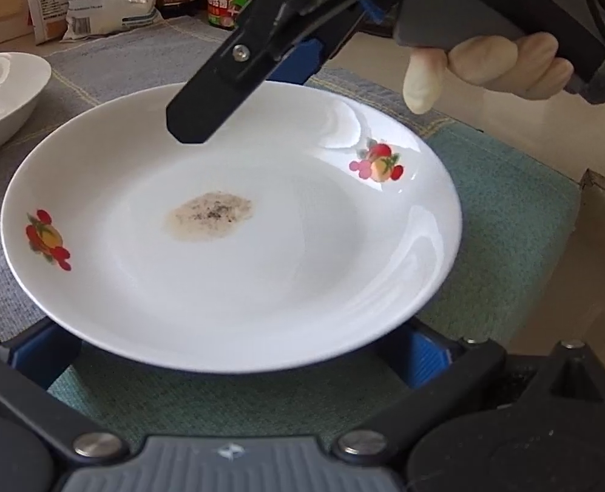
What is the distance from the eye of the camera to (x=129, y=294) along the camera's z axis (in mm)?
154

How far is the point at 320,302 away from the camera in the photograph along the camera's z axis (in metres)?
0.158

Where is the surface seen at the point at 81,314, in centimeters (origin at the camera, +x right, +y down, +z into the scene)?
(-6.5, 2.2, 12.4)

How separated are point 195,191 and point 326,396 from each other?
0.109 m

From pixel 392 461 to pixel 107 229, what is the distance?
0.501 ft

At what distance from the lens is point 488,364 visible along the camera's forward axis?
0.293 feet

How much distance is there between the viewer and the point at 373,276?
0.530 feet

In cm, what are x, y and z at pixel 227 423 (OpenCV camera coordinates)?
(-2.2, 5.6, 13.3)

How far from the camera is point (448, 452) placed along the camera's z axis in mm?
60

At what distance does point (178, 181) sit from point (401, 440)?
0.546ft

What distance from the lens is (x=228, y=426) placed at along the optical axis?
0.434 feet

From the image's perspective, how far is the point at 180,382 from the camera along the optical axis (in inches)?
5.55

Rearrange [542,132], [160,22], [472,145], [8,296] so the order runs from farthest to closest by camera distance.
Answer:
1. [160,22]
2. [542,132]
3. [472,145]
4. [8,296]

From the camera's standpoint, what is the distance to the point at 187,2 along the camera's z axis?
1.474ft

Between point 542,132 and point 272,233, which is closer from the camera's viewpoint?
point 272,233

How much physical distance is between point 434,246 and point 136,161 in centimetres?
14.0

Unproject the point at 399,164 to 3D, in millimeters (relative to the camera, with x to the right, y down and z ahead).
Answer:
(42, -34, 191)

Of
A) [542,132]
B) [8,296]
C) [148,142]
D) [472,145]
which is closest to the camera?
[8,296]

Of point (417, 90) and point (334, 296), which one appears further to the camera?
point (417, 90)

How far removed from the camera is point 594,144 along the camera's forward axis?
0.320 metres

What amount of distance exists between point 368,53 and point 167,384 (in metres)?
0.357

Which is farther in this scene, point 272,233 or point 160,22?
point 160,22

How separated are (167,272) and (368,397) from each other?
8.6 cm
